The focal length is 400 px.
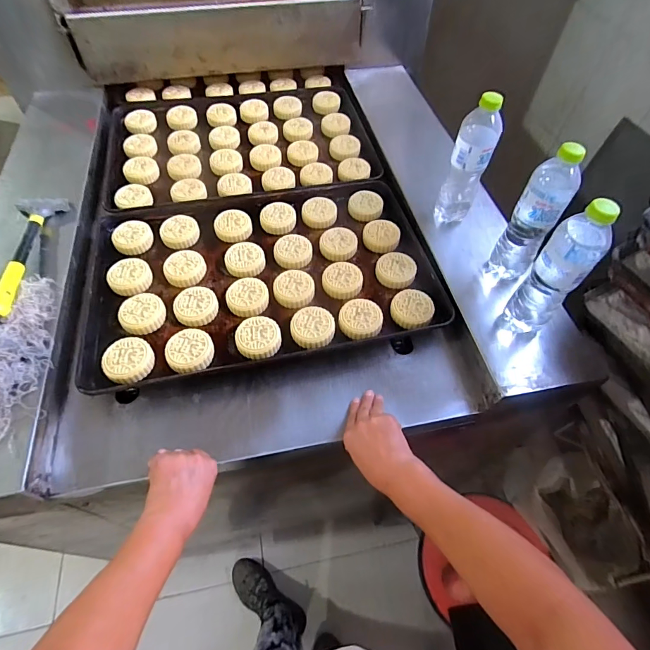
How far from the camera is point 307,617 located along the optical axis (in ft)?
3.734

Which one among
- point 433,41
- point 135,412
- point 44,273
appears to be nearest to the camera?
point 135,412

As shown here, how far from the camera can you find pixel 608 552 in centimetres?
92.4

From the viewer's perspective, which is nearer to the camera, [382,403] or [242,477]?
[382,403]

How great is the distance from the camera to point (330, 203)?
2.686ft

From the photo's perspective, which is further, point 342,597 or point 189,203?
point 342,597

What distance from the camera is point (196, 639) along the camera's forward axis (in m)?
1.086

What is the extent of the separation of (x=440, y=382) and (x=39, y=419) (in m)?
0.597

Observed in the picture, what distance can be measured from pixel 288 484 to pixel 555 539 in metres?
0.776

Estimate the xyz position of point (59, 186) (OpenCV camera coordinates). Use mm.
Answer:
(-559, -292, 835)

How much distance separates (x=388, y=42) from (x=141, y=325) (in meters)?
1.027

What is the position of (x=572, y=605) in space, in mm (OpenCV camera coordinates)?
(199, 227, 320)

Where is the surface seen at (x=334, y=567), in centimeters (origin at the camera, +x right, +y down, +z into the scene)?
(3.0, 76.1, 124.5)

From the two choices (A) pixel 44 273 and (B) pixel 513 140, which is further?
(B) pixel 513 140

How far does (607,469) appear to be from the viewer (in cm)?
72.7

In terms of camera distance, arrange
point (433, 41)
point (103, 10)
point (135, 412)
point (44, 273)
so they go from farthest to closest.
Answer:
point (433, 41), point (103, 10), point (44, 273), point (135, 412)

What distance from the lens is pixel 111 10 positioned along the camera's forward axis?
91.7cm

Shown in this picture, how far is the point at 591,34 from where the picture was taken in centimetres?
117.6

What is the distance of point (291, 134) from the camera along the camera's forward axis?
970 mm

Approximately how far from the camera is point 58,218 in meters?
0.770

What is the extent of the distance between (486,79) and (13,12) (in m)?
1.387

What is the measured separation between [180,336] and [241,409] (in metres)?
0.150

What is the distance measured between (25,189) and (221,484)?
96.3 cm
